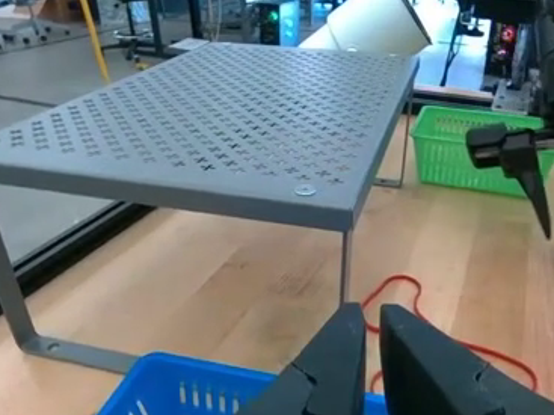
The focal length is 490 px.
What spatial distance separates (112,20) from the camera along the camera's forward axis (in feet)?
15.089

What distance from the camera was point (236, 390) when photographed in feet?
0.739

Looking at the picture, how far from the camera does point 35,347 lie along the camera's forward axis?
13.02 inches

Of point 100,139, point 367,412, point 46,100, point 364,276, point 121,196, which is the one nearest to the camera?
point 367,412

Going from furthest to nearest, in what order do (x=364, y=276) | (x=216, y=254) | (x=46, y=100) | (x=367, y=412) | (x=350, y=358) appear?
(x=46, y=100) → (x=216, y=254) → (x=364, y=276) → (x=367, y=412) → (x=350, y=358)

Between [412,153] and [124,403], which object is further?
[412,153]

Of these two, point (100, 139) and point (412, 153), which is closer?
point (100, 139)

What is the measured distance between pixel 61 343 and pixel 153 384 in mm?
130

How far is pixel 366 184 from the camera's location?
230mm

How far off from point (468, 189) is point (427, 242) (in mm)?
124

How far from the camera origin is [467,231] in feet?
1.432

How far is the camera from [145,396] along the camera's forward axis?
0.230m

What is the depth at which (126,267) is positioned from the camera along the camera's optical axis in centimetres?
40.9

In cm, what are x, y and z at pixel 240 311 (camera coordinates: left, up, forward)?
(2.5, -7.6, 35.6)

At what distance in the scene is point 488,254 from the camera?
15.84 inches

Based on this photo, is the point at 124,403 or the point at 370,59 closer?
the point at 124,403

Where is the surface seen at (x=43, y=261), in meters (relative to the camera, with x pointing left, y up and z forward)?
(0.181, -0.043, 0.398)

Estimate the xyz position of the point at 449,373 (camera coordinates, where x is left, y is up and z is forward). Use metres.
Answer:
(-0.025, -0.024, 0.068)

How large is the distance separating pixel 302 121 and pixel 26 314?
0.709ft

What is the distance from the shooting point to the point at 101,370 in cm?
31.1

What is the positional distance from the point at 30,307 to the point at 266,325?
0.174 meters

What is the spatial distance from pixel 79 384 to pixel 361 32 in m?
0.488

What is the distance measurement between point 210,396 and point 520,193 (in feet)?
1.306
